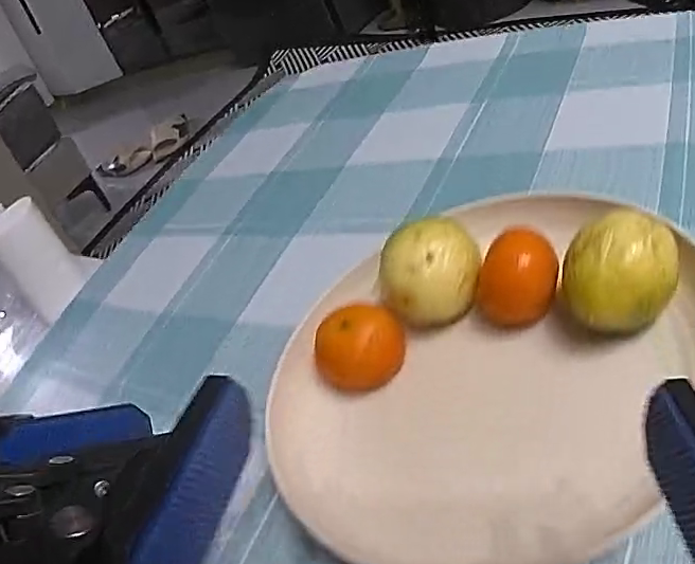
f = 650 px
The estimated depth of the spot at 225,238 from the camera is 46 centimetres.
In this image, the depth of the spot at 69,290 is roughly 66 centimetres.
The camera's distance to the spot at 58,275 is greater than its distance to the spot at 540,80 by 21 centimetres.
Checking the spot at 182,104 against the spot at 50,67, the farther from the camera turns out to be the spot at 50,67.
Seen from the camera, the spot at 466,289 lies at a depth of 28 centimetres.
Straight-line distance, the spot at 182,104 to the spot at 50,67: 127 centimetres.
Measured in 3D, the distance from the spot at 58,275 to the spot at 466,289 is 52 centimetres.
